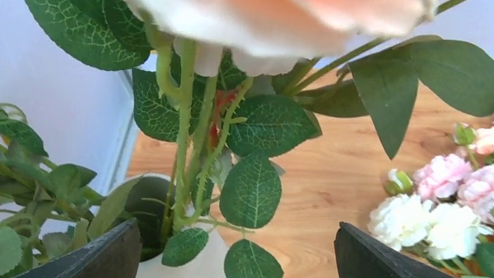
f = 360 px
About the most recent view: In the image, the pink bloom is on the right.
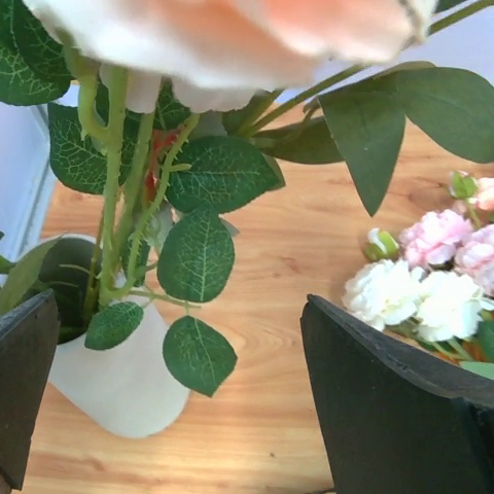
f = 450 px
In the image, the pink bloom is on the right.
